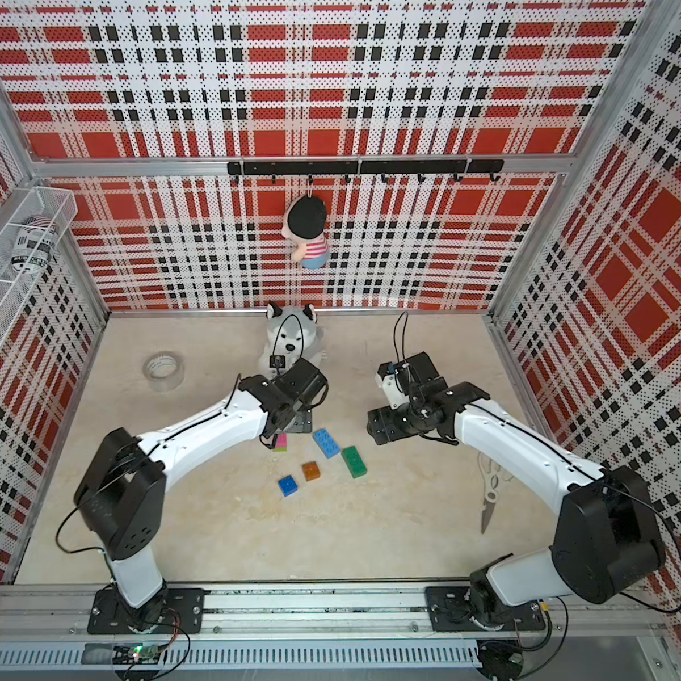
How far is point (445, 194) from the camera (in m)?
0.999
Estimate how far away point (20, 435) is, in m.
0.899
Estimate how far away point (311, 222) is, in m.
0.949
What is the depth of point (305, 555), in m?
0.823
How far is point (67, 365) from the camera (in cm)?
109.6
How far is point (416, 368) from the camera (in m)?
0.692
